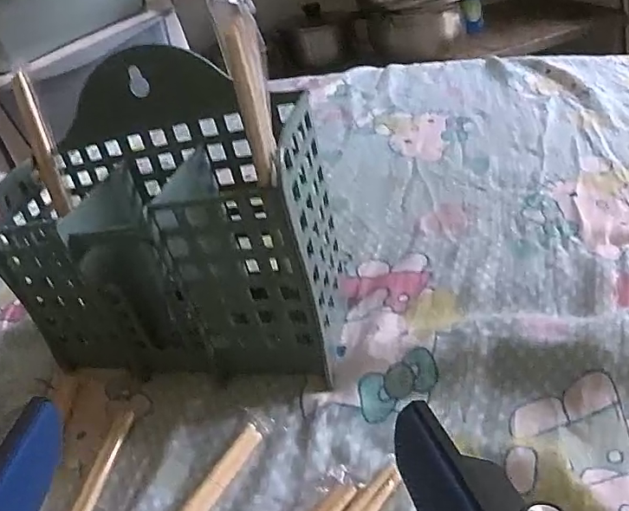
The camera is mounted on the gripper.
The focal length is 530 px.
depth to the surface at [158, 480] (centimeters):
21.9
point-to-point distance the surface at [100, 38]–the surface at [389, 510] (centimeters):
75.1
lens-to-surface at [325, 346] distance (centimeters):
24.2
the surface at [479, 247] distance from viewpoint (centimeters):
30.8
depth reading for the surface at [389, 510] (centimeters):
19.1
camera depth of the surface at [100, 38] (centimeters):
70.4
